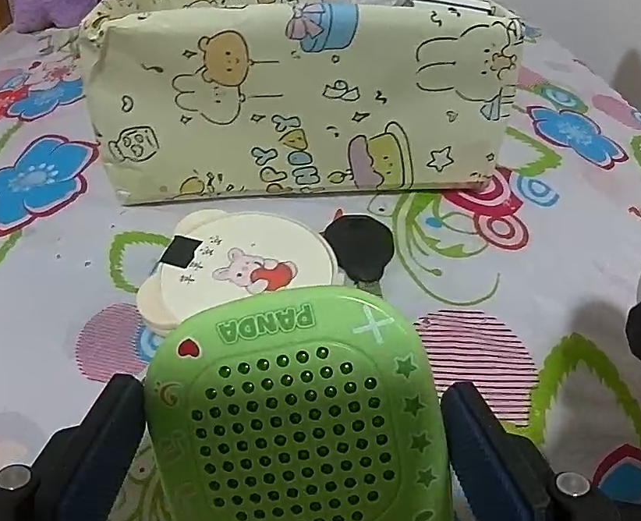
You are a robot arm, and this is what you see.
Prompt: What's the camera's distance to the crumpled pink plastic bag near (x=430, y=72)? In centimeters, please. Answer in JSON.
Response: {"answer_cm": null}

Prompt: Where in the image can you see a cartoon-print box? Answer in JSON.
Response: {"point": [301, 101]}

